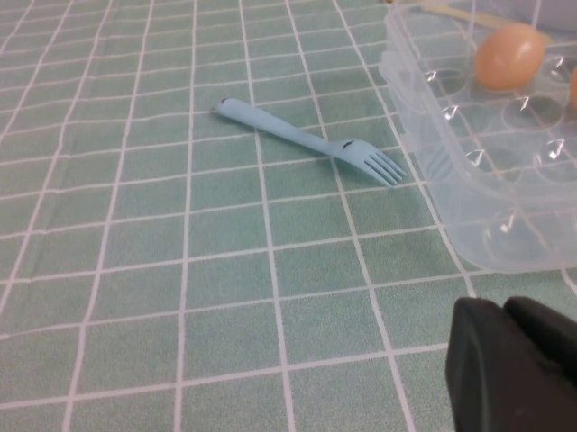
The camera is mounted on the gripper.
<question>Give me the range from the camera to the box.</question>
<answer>24.9cm</answer>
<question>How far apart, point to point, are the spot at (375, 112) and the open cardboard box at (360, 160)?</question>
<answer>no open cardboard box in view</answer>
